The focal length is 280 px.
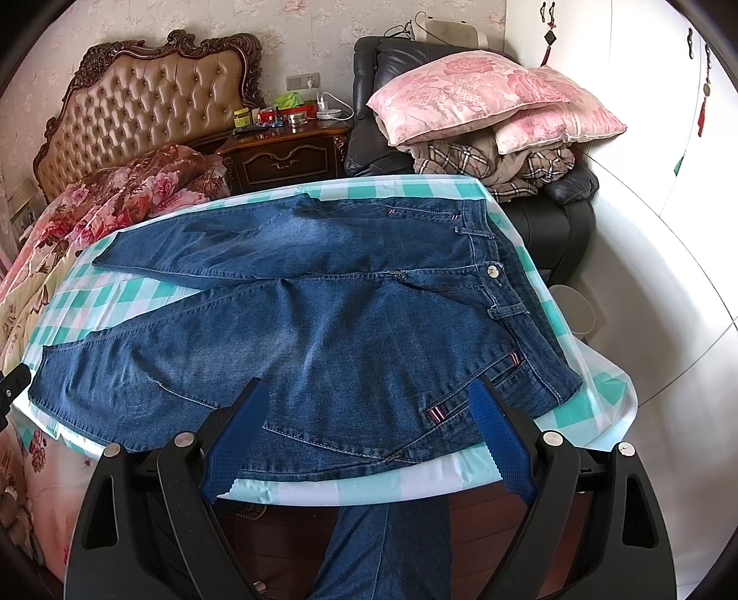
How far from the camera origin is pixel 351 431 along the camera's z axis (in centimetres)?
23.2

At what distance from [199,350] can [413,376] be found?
0.25m

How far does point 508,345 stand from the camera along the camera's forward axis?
265 mm

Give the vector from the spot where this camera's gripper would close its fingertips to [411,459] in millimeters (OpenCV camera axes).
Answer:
(33, 95, 90)

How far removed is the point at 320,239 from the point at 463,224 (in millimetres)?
211

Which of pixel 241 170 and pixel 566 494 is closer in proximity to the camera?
pixel 566 494

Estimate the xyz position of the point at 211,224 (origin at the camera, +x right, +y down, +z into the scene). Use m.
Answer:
(-0.322, -0.165, 0.492)

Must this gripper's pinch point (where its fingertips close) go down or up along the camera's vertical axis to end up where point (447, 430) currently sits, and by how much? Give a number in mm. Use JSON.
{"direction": "down", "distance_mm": 71}

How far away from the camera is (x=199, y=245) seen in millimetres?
436

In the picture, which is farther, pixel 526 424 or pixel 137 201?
pixel 137 201

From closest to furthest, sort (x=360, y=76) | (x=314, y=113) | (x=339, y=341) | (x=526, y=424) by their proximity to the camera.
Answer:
(x=526, y=424)
(x=339, y=341)
(x=360, y=76)
(x=314, y=113)

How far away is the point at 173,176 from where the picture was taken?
3.003 ft

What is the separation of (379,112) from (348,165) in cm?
27.4

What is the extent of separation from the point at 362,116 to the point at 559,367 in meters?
1.23

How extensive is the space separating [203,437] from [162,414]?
0.903 ft

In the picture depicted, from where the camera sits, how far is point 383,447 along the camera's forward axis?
8.77 inches

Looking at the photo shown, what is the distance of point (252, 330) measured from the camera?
0.32 metres

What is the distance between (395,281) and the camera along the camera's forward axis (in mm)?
330

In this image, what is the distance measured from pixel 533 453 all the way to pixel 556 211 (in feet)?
3.22

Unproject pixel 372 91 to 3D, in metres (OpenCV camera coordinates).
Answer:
(0.003, -0.942, 0.990)

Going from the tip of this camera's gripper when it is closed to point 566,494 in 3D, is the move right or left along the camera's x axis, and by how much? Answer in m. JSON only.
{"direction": "right", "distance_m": 0.047}

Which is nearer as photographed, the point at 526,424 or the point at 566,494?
the point at 566,494

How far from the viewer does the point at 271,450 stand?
0.747ft

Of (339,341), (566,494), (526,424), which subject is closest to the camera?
(566,494)

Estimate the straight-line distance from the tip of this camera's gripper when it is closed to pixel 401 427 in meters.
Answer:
0.12

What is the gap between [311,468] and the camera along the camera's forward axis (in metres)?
0.22

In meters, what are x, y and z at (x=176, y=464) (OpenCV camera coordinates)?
(-0.053, 0.043, 0.055)
